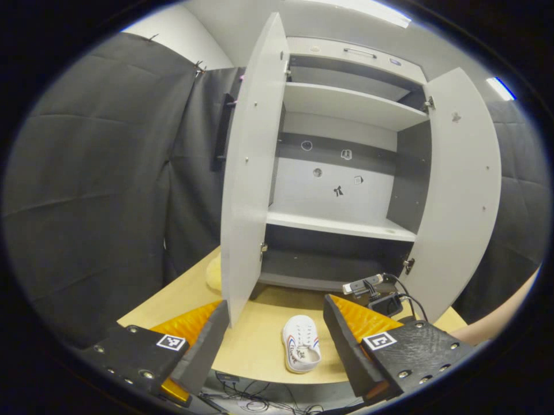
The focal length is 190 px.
Question: How far is the surface at (x=237, y=294) from where the picture was taken (m)?
Answer: Approx. 0.314 m.

Question: Depth estimate for the surface at (x=404, y=247), please. Report lengths in m.
Answer: Approx. 0.529 m.

Question: Which sits in front relative to the camera, the surface at (x=365, y=125) or the surface at (x=195, y=243)?
Answer: The surface at (x=365, y=125).

Question: Find the distance between the surface at (x=289, y=174) and the camera. Report lengths in m.
Answer: Approx. 0.762 m.

